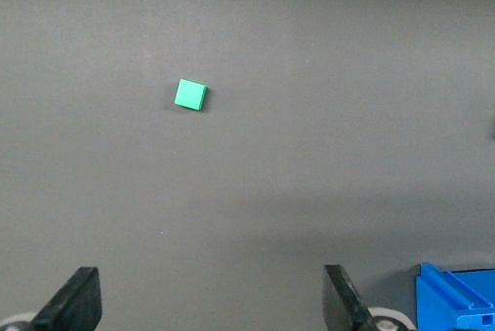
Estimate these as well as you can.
gripper aperture needed for the green cube? -> ~3.8 cm
